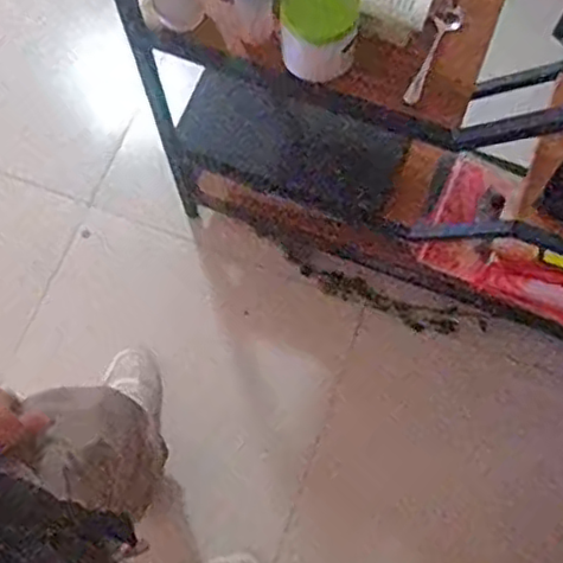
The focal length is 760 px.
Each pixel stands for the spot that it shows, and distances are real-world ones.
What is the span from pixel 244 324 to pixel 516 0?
0.920 m

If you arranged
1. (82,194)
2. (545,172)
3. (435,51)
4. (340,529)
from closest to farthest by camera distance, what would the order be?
(435,51), (545,172), (340,529), (82,194)

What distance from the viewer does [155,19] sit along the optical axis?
923 millimetres

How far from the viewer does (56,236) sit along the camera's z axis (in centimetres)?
152.6

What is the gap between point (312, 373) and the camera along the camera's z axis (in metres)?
1.478

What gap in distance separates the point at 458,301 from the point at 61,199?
81.6 cm

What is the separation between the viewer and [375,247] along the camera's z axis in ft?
4.533

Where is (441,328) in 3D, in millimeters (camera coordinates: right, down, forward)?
(302, 89, 1427)

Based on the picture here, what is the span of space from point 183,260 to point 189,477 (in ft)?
1.437

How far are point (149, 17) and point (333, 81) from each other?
0.784ft

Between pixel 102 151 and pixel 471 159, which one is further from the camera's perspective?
pixel 102 151

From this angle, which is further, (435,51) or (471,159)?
(471,159)

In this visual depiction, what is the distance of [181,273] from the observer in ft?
5.212

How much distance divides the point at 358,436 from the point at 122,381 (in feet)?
1.470

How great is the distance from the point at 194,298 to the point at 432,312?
19.33 inches

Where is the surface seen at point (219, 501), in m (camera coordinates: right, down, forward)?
(-0.118, 0.421, 1.470)

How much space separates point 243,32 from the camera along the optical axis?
3.034 ft

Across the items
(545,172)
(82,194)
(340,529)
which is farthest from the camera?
(82,194)

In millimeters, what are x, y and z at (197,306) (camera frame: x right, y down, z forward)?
(-174, 51, 1574)

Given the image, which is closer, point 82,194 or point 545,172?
point 545,172

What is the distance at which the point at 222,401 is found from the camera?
1532 millimetres

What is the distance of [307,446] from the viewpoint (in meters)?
1.439

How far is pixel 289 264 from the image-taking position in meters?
1.470
